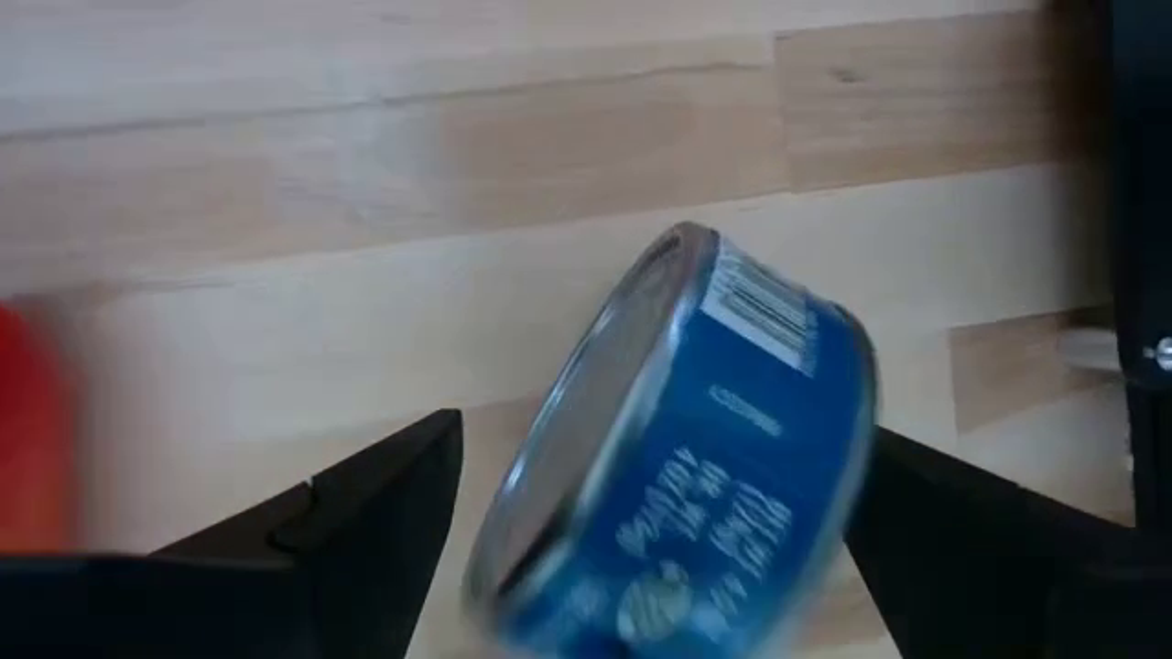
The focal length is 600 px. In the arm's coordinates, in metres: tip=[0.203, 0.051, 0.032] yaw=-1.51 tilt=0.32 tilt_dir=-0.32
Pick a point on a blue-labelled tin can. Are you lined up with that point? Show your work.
Blue-labelled tin can: at (687, 465)
Spot straight below the gripper: (643, 433)
Offset right in the image ~ -0.002 m
Offset up in the image ~ 0.004 m
Image right, in the arm's axes = (cos(yaw), sin(yaw)) = (cos(-1.51), sin(-1.51)) = (0.061, -0.998)
Image up, in the arm's axes = (-sin(yaw), cos(yaw)) = (0.998, 0.061)
Move = offset right * image right + offset up * image up = -0.002 * (0.061, -0.998) + 0.004 * (0.998, 0.061) = (0.004, 0.002) m
Target = tip + move = (0.203, 0.051) + (0.004, 0.002) = (0.207, 0.053) m
Distance to move = sqrt(0.004**2 + 0.002**2) = 0.004 m
Lined up (within 0.02 m)? 0.004 < 0.02, so yes
